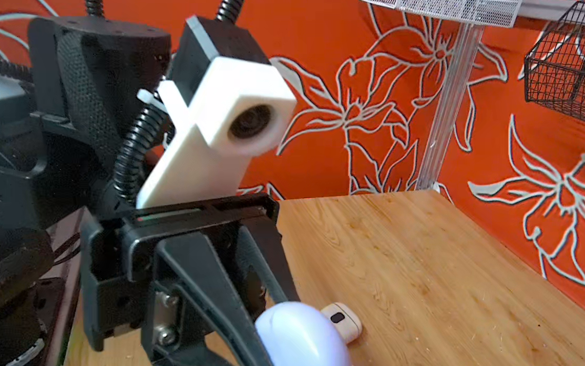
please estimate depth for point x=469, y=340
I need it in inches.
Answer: 17.3 inches
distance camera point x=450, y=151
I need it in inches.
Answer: 32.5 inches
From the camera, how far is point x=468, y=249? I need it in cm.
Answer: 62.9 centimeters
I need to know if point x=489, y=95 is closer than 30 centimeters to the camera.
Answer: No
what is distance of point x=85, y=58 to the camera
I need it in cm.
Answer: 18.0 centimeters
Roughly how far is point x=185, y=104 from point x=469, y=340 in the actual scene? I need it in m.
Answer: 0.461 meters
